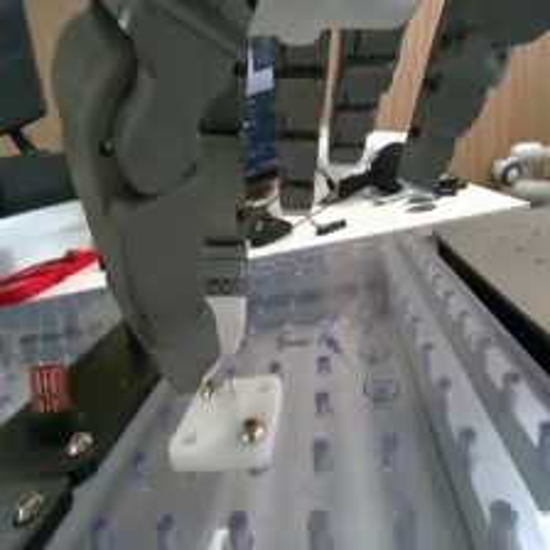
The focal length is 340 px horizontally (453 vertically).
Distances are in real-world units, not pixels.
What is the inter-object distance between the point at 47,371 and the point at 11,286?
82.3 centimetres

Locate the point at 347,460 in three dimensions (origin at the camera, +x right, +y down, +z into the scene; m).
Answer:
(0.024, 0.048, 0.115)

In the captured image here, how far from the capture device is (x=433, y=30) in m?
2.08

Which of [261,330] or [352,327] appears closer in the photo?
[352,327]

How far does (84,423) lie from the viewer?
15.1 cm

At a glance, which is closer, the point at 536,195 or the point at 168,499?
the point at 168,499

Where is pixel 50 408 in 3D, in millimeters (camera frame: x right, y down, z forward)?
(-105, 47, 153)

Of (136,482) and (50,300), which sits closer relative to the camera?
(136,482)

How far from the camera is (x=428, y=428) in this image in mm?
119

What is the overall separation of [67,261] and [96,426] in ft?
2.97

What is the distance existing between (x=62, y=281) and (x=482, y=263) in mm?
904

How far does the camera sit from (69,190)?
1252 millimetres

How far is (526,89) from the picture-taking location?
214.0cm

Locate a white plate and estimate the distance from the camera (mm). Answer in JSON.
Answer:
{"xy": [214, 453], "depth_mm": 121}

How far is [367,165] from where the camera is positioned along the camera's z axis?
978mm

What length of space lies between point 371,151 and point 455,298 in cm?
82.7

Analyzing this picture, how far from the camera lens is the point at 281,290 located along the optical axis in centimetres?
26.5

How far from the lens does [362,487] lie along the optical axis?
0.344ft
